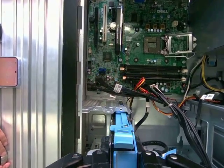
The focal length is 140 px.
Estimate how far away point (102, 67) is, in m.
0.342
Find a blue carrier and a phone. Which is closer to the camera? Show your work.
Blue carrier: pixel (122, 134), depth ≈ 13.0 cm
Phone: pixel (7, 72), depth ≈ 35.1 cm
Depths: 13.0 < 35.1
Closer: blue carrier
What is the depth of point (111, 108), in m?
0.209
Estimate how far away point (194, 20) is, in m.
0.322
